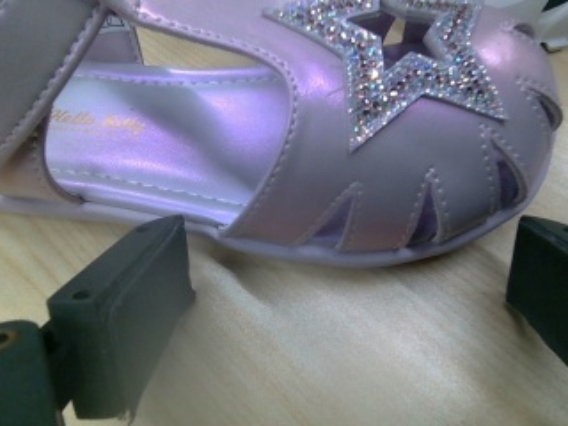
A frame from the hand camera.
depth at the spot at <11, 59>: 2.8 inches
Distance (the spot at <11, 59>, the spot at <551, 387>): 5.2 inches
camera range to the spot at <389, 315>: 3.8 inches
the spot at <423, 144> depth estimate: 3.0 inches
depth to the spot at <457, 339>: 3.6 inches
